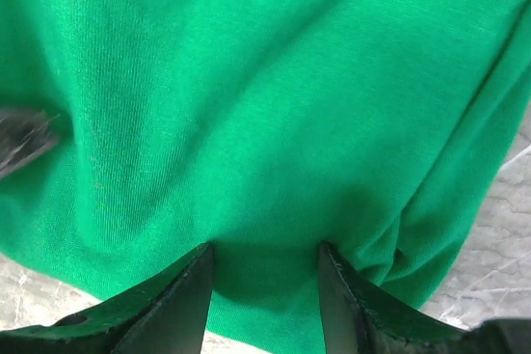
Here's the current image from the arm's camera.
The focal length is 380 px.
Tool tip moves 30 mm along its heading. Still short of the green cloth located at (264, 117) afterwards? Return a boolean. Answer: false
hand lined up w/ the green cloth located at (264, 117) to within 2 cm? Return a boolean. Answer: false
